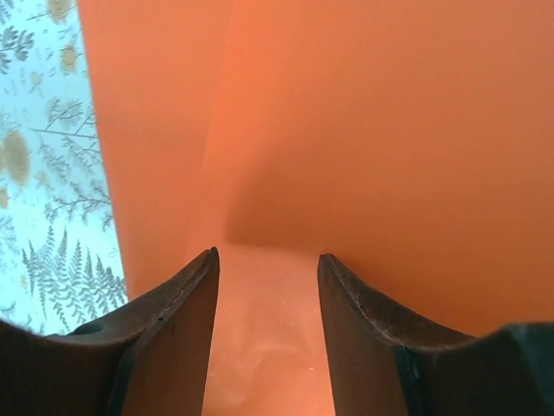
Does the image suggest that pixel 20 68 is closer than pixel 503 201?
No

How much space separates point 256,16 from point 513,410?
16.1 centimetres

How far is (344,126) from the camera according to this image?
5.85 inches

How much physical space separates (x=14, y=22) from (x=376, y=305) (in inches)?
13.37

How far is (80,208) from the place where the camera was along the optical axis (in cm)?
28.5

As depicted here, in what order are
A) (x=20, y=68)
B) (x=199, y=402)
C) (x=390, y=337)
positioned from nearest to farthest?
(x=390, y=337), (x=199, y=402), (x=20, y=68)

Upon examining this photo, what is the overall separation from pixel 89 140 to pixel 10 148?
0.12m

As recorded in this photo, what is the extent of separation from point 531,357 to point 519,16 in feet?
0.41

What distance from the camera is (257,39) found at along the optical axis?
0.525ft

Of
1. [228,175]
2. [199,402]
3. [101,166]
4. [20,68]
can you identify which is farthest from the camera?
[20,68]

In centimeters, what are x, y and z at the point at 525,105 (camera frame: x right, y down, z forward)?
(7.8, -3.2, 12.2)

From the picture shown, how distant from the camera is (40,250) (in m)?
0.33

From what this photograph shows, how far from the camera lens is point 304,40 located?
15.1 centimetres

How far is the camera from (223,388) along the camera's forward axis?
0.19m

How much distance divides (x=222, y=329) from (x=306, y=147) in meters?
0.10

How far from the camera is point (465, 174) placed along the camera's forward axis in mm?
133

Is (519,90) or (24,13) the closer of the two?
(519,90)

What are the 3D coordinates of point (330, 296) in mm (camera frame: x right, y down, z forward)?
(16, 27, 115)

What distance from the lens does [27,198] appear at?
1.073 feet

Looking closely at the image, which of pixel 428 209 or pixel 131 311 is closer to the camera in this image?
pixel 131 311

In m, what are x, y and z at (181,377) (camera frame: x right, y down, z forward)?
(-0.022, 0.040, 0.089)

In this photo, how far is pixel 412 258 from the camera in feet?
0.47

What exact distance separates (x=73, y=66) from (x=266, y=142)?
177 millimetres
